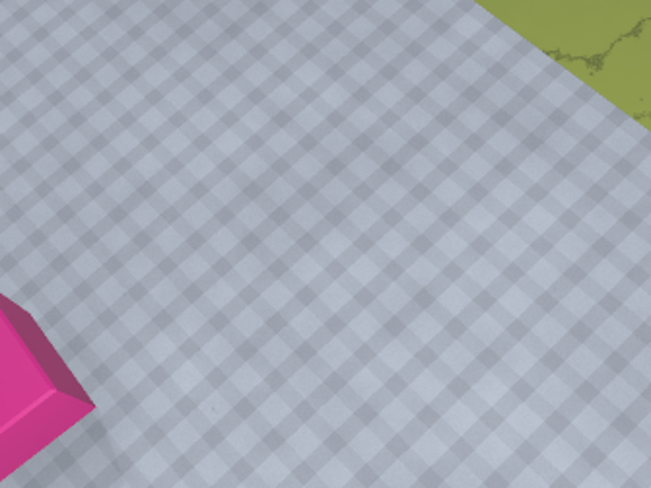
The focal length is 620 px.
Question: Give me the depth of pixel (241, 2). (Unit: millimetres)
Answer: 269mm

Question: Give me the depth of pixel (506, 273). (Unit: millimetres)
Answer: 234mm

Question: Of pixel (502, 411) and pixel (45, 22), which sits deeper in the scene?
Answer: pixel (45, 22)

Question: does pixel (552, 453) exceed 500mm in distance from the camera
Answer: nope

Question: For this image, determine the depth of pixel (523, 383). (Unit: millimetres)
Answer: 220mm

Question: Q: distance between pixel (45, 22) and pixel (523, 383)? (Unit: millimetres)
Answer: 237mm

Question: Pixel (364, 257): less than 320mm from camera?
Answer: yep

